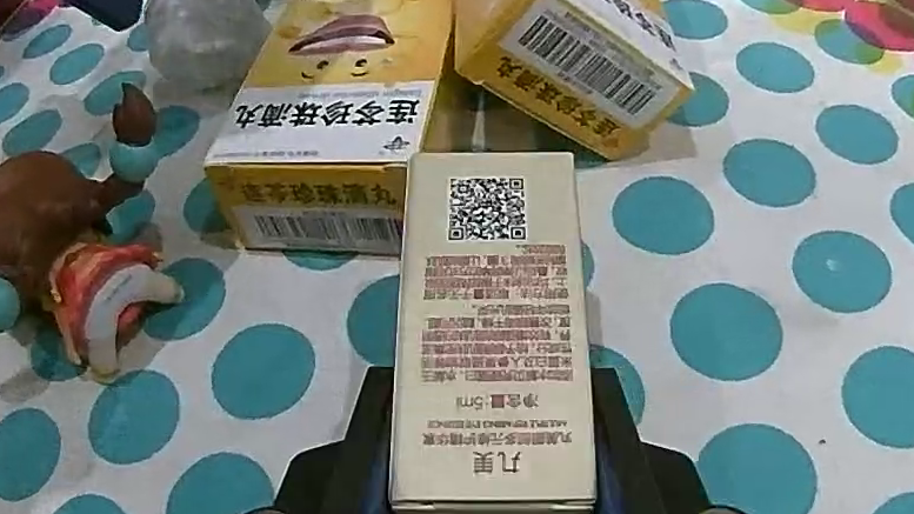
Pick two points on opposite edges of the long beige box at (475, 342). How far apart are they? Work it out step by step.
Actual size ≈ 2.8 cm
Edge pixels: (395, 345), (589, 340)
Size in the image = √((589 - 395)² + (345 - 340)²) = 194 px
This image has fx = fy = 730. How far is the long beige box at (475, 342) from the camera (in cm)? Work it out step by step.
Distance from the camera = focal length × actual size / size in the image = 730 × 2.8 / 194 = 10.5 cm
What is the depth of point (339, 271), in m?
0.171
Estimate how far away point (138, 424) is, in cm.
14.8
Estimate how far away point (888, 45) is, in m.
0.214
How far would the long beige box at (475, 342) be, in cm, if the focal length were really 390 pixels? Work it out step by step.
Distance from the camera = focal length × actual size / size in the image = 390 × 2.8 / 194 = 5.6 cm
